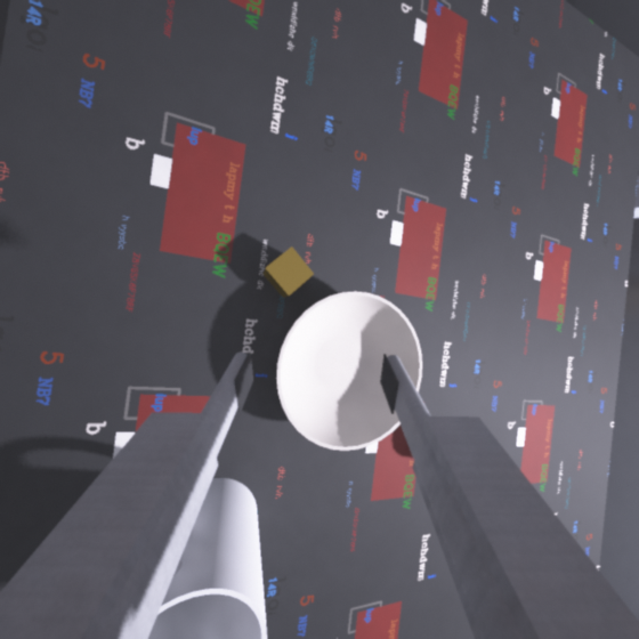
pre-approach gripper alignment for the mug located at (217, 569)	6.4 cm left, 14.3 cm down.
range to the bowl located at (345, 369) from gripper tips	16.9 cm.
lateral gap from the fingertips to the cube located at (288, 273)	2.8 cm left.
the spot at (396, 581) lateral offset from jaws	9.7 cm right.
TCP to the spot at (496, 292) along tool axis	24.0 cm.
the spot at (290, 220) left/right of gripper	Left.
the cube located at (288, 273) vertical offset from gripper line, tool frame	1.7 cm up.
